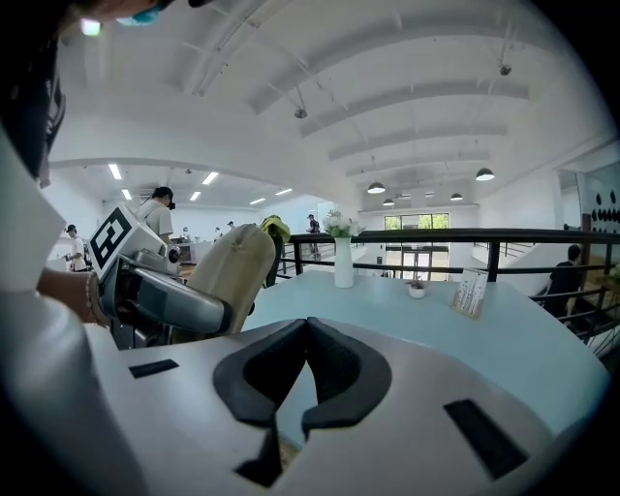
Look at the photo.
For the spot at (218,266) versus the spot at (317,149), closer to the camera is the spot at (218,266).
From the look of it, the spot at (422,168) is 4.3 m from the camera.
The distance between the lens and the spot at (258,157) is 2.8 m.
Seen from the camera, the spot at (345,146) lies at a depth of 4.1 m.
